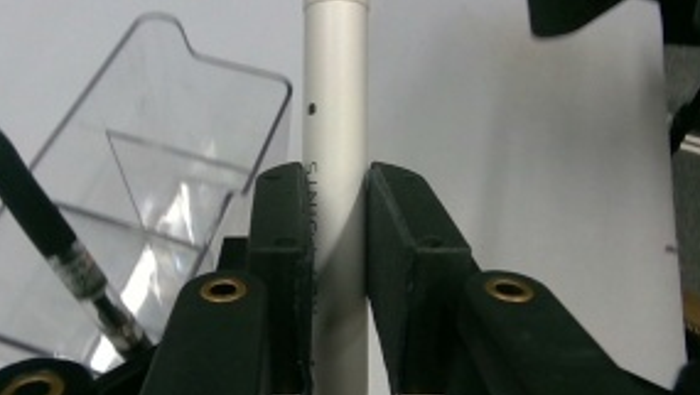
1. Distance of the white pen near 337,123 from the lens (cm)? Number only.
9.2
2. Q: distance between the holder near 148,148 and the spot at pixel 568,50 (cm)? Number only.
27.9
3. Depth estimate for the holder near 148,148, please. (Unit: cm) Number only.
22.9
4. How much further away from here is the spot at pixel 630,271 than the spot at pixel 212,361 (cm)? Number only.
22.0
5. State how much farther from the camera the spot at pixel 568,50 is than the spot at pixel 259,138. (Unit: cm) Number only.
13.0
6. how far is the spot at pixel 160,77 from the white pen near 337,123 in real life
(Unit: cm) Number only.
15.1
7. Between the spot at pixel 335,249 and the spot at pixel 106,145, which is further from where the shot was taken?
spot at pixel 106,145
